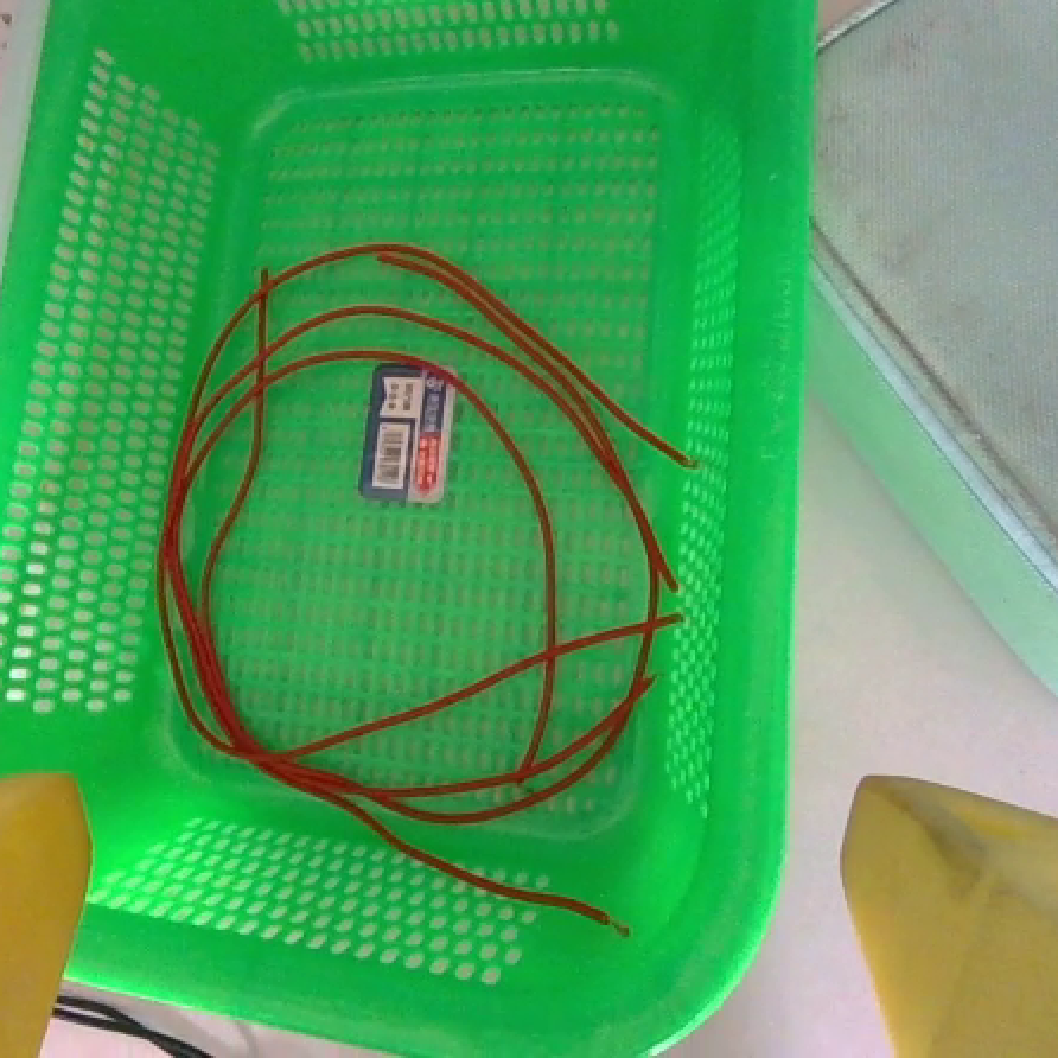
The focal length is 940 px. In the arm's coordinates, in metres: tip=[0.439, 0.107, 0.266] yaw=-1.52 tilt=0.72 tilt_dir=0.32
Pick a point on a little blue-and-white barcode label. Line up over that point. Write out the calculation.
Little blue-and-white barcode label: at (406, 440)
Where the gripper would land: (624, 735)
Gap right in the picture ≈ -0.080 m
Gap up in the picture ≈ 0.112 m
Picture right, in the arm's axes = (cos(yaw), sin(yaw)) = (cos(-1.52), sin(-1.52)) = (0.051, -0.999)
Picture up, in the arm's axes = (-sin(yaw), cos(yaw)) = (0.999, 0.051)
Move = gap right × picture right + gap up × picture up = -0.080 × (0.051, -0.999) + 0.112 × (0.999, 0.051) = (0.108, 0.086) m
Goal = tip + move = (0.439, 0.107) + (0.108, 0.086) = (0.547, 0.193) m
Length of the move = √(0.108² + 0.086²) = 0.138 m
Lined up already (within 0.02 m)? 0.138 ≥ 0.02, so no
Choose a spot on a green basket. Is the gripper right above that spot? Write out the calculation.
Green basket: at (556, 103)
Where the gripper would land: (624, 735)
Gap right in the picture ≈ -0.017 m
Gap up in the picture ≈ 0.249 m
Picture right, in the arm's axes = (cos(yaw), sin(yaw)) = (cos(-1.52), sin(-1.52)) = (0.051, -0.999)
Picture up, in the arm's axes = (-sin(yaw), cos(yaw)) = (0.999, 0.051)
Move = gap right × picture right + gap up × picture up = -0.017 × (0.051, -0.999) + 0.249 × (0.999, 0.051) = (0.248, 0.030) m
Goal = tip + move = (0.439, 0.107) + (0.248, 0.030) = (0.687, 0.137) m
Length of the move = √(0.248² + 0.030²) = 0.250 m
Lined up (within 0.02 m)? 0.250 ≥ 0.02, so no
